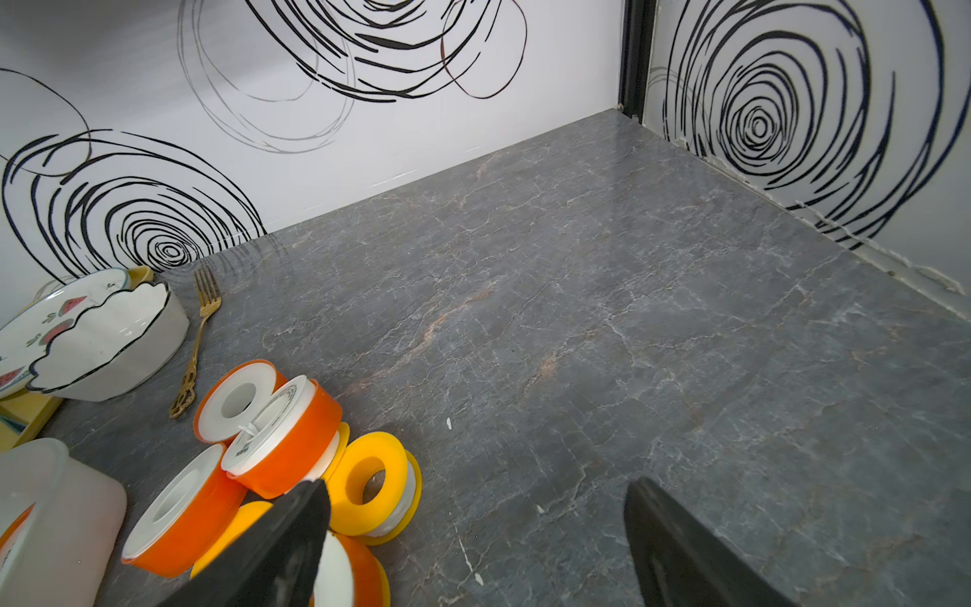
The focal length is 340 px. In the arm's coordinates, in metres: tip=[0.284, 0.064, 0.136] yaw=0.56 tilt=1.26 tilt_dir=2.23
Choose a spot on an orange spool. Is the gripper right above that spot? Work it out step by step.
Orange spool: at (278, 451)
Going straight down, the gripper lands at: (542, 578)
Error right in the image: about -0.143 m
Error up in the image: about 0.052 m
Image right, in the arm's axes = (cos(yaw), sin(yaw)) = (cos(0.56), sin(0.56)) = (0.847, 0.531)
Image up, in the arm's axes = (-sin(yaw), cos(yaw)) = (-0.531, 0.847)
Move = error right * image right + error up * image up = -0.143 * (0.847, 0.531) + 0.052 * (-0.531, 0.847) = (-0.149, -0.032) m
Target = tip + move = (0.284, 0.064) + (-0.149, -0.032) = (0.135, 0.032) m
Length of the move = sqrt((-0.149)^2 + (-0.032)^2) = 0.152 m
Lined up (within 0.02 m)? 0.152 >= 0.02, so no
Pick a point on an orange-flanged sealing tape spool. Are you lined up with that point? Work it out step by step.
Orange-flanged sealing tape spool: at (190, 513)
Going straight down, the gripper lands at: (542, 578)
Error right in the image: about -0.200 m
Error up in the image: about 0.026 m
Image right, in the arm's axes = (cos(yaw), sin(yaw)) = (cos(0.56), sin(0.56)) = (0.847, 0.531)
Image up, in the arm's axes = (-sin(yaw), cos(yaw)) = (-0.531, 0.847)
Move = error right * image right + error up * image up = -0.200 * (0.847, 0.531) + 0.026 * (-0.531, 0.847) = (-0.183, -0.084) m
Target = tip + move = (0.284, 0.064) + (-0.183, -0.084) = (0.101, -0.020) m
Length of the move = sqrt((-0.183)^2 + (-0.084)^2) = 0.201 m
Lined up (within 0.02 m)? 0.201 >= 0.02, so no
